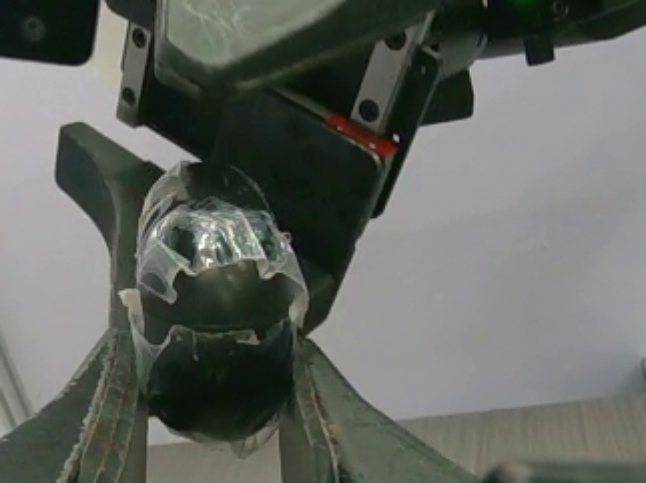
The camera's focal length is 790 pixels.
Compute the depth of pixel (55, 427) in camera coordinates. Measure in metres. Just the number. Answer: 0.092
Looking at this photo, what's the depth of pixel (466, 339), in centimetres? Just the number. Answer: 80.2
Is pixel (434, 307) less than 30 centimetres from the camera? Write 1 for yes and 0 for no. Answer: 0
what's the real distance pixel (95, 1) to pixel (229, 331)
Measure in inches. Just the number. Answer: 7.2
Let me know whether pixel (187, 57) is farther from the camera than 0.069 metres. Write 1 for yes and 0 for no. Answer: 1
